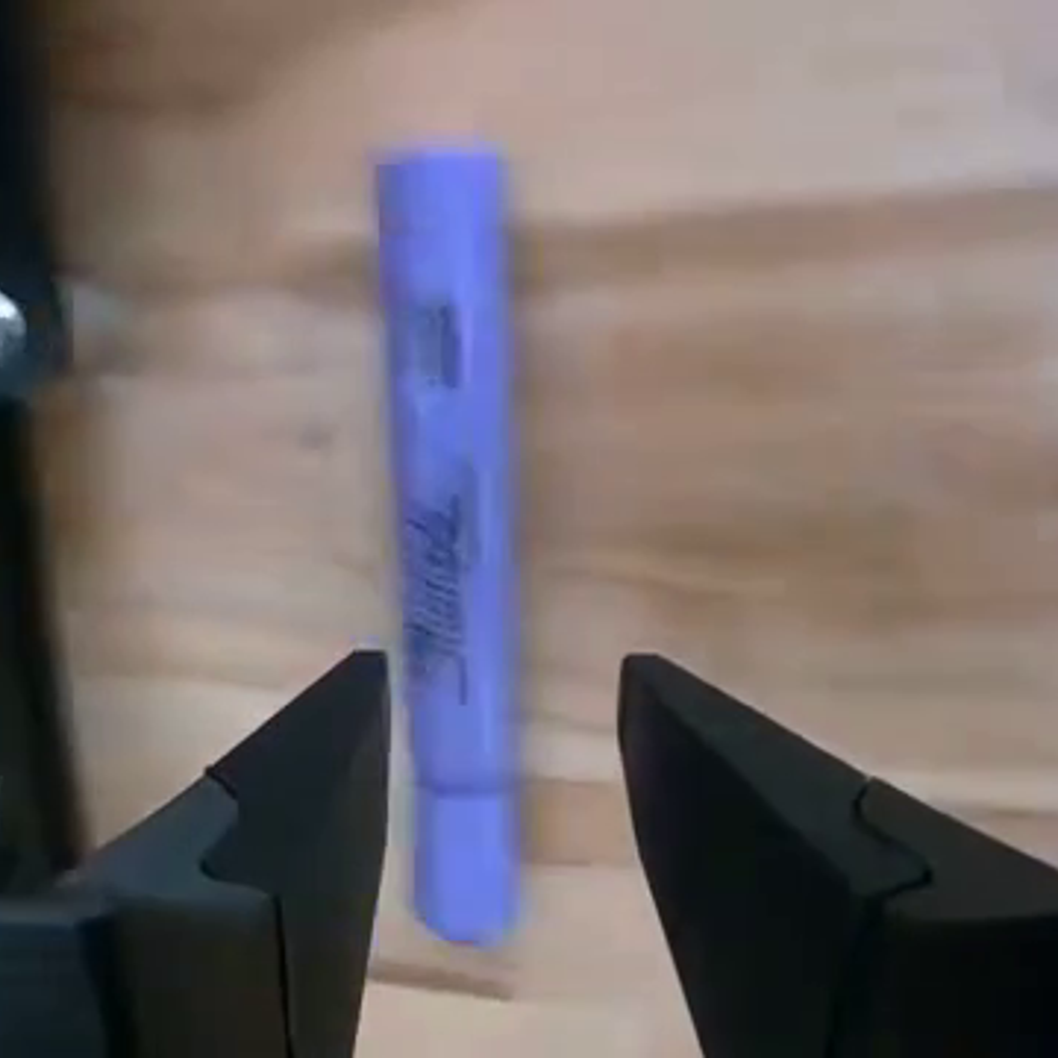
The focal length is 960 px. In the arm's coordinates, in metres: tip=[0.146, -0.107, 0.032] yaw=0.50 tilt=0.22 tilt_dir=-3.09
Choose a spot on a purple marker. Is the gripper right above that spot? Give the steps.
Purple marker: pixel (451, 589)
Where the gripper would land: (551, 597)
Offset right in the image ≈ -0.014 m
Offset up in the image ≈ 0.004 m
Image right, in the arm's axes = (cos(yaw), sin(yaw)) = (cos(0.50), sin(0.50)) = (0.878, 0.479)
Image up, in the arm's axes = (-sin(yaw), cos(yaw)) = (-0.479, 0.878)
Move = offset right × image right + offset up × image up = -0.014 × (0.878, 0.479) + 0.004 × (-0.479, 0.878) = (-0.014, -0.003) m
Target = tip + move = (0.146, -0.107) + (-0.014, -0.003) = (0.132, -0.110) m
Distance to move = √((-0.014)² + (-0.003)²) = 0.014 m
Lined up (within 0.02 m)? 0.014 < 0.02, so yes
